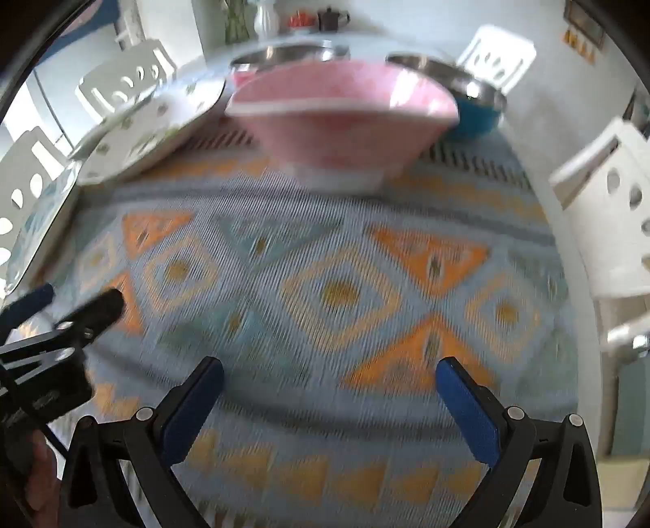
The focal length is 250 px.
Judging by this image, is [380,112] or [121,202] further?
[121,202]

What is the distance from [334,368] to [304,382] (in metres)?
0.015

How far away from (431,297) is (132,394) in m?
0.177

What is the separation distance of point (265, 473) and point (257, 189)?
0.553ft

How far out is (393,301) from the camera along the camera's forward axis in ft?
0.406

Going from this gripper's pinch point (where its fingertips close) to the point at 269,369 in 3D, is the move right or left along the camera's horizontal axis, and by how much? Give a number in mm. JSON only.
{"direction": "left", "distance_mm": 28}

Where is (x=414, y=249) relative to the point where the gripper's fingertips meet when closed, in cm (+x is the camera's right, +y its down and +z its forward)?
(4.8, -5.9, 0.7)

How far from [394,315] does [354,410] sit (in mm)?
50

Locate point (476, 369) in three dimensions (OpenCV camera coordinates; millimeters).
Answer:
(76, 42, 108)

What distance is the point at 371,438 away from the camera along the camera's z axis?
0.318ft

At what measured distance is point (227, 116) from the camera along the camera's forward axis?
0.210m

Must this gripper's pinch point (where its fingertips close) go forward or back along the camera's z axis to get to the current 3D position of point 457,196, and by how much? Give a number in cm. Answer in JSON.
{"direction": "forward", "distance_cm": 2.6}

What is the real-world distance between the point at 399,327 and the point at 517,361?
76 mm

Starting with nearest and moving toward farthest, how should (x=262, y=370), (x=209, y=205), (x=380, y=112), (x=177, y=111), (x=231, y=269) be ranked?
(x=380, y=112)
(x=262, y=370)
(x=231, y=269)
(x=209, y=205)
(x=177, y=111)

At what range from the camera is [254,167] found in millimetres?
167

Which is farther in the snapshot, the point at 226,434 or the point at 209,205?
the point at 209,205

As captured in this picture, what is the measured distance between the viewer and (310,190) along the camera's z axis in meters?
0.155

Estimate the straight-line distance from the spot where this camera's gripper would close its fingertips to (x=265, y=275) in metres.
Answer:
0.055

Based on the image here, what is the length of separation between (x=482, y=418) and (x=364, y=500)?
67 mm

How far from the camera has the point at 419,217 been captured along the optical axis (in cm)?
14.6

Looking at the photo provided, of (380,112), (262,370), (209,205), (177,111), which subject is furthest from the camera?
(177,111)

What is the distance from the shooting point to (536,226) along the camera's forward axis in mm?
147

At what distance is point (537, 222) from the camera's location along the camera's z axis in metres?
0.149

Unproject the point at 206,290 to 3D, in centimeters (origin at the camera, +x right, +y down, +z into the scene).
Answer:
(-6.7, 0.1, 12.7)

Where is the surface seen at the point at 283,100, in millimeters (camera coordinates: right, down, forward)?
(-35, -147, 153)

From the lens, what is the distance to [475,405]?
0.070 m

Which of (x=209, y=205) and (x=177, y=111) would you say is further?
(x=177, y=111)
